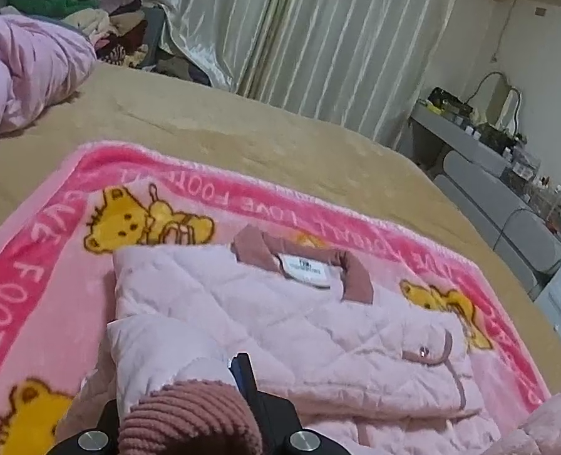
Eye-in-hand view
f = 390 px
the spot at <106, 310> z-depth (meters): 0.4
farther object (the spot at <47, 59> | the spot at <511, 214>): spot at <511, 214>
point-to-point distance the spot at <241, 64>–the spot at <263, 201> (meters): 2.1
